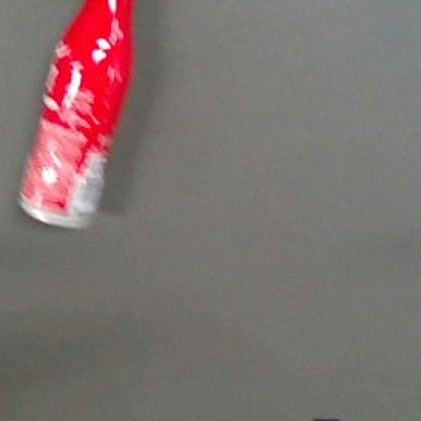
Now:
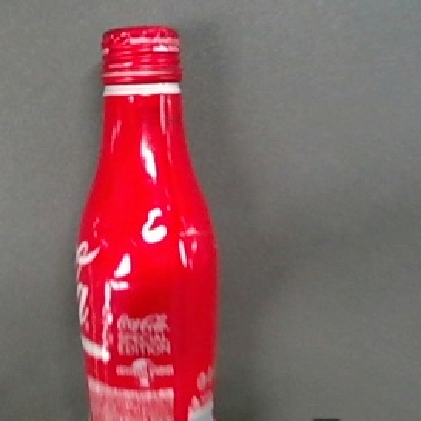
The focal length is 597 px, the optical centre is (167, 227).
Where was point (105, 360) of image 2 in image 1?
[54, 109]
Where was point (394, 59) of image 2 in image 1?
[260, 8]
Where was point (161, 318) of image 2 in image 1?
[91, 95]
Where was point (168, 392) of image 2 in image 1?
[84, 138]
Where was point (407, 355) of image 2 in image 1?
[220, 180]
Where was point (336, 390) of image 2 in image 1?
[176, 188]
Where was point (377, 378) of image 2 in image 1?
[200, 188]
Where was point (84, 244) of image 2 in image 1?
[62, 45]
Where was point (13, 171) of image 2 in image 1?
out of view
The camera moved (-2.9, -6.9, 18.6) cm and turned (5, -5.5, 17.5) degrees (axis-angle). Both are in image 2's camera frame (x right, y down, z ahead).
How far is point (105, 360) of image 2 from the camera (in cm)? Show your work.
In image 1: (54, 109)
Lens distortion: small
Without the rotation = (54, 109) rotated by (-5, 5.5, -17.5) degrees = (91, 193)
Parallax in y = 193 − 360 = -167 px
Pixels from centre = 193 − 227 = -34 px
Depth = (focal length × move down − pixels from centre × move ahead) ÷ parallax = (597 × (-6.9) − (-34) × 18.6) ÷ (-167) = (-4119.3 − (-632.4)) ÷ (-167) = -3486.9 ÷ (-167) = 20.9 cm
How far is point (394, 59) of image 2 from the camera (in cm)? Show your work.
In image 1: (260, 8)
Lens distortion: small
Without the rotation = (260, 8) rotated by (-5, 5.5, -17.5) degrees = (253, 36)
Parallax in x = 253 − 394 = -141 px
Pixels from centre = 253 − 167 = 86 px
Depth = (focal length × move right − pixels from centre × move ahead) ÷ parallax = (597 × (-2.9) − 86 × 18.6) ÷ (-141) = (-1731.3 − 1599.6) ÷ (-141) = -3330.9 ÷ (-141) = 23.6 cm
